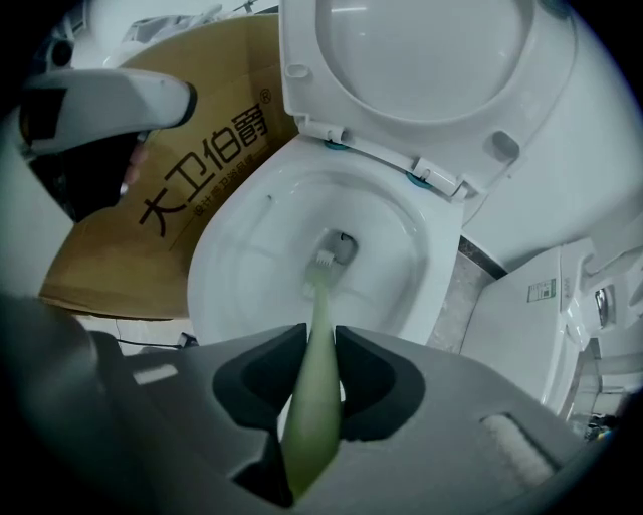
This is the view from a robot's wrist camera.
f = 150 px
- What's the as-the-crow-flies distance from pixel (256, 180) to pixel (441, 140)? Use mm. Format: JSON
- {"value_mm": 287}
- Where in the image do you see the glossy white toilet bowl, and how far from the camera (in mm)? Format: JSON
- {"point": [217, 267], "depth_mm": 207}
